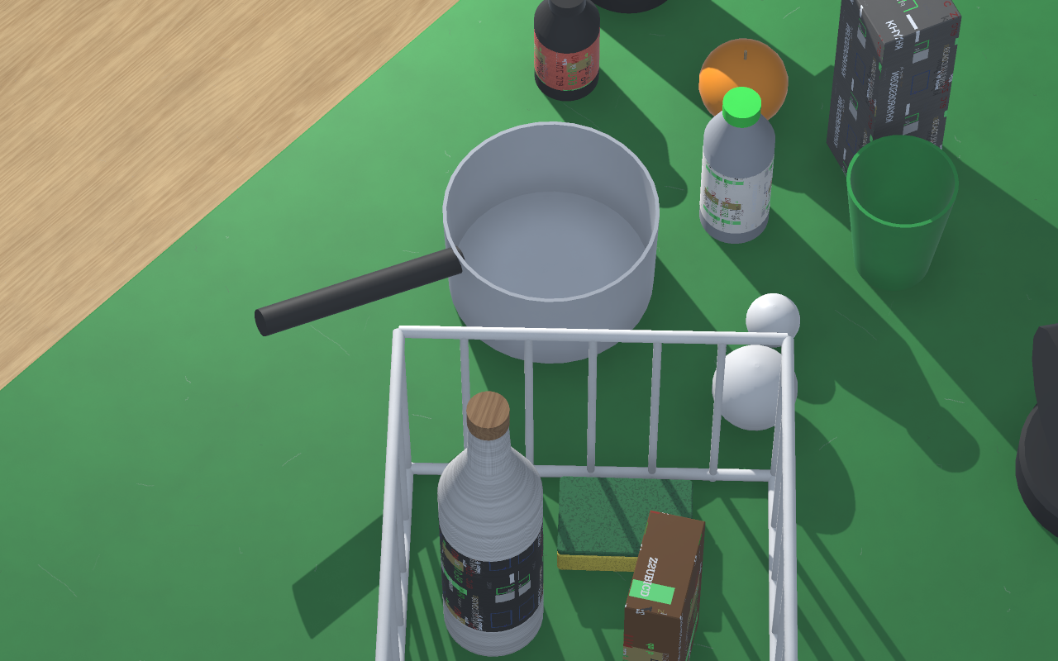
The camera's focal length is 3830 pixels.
> What distance separates pixel [450, 254] from the box seen at [891, 73], in meters? No need to be exact.
0.4
> What distance separates the pot seen at [526, 243] from pixel [75, 406], in meters? No need to be exact.
0.4
> What distance separates pixel [744, 392] from pixel [643, 39], in meters? No need to be exact.
0.4
> What distance separates pixel [455, 647] from the bottle seen at [737, 169], in meters? No need to be exact.
0.4
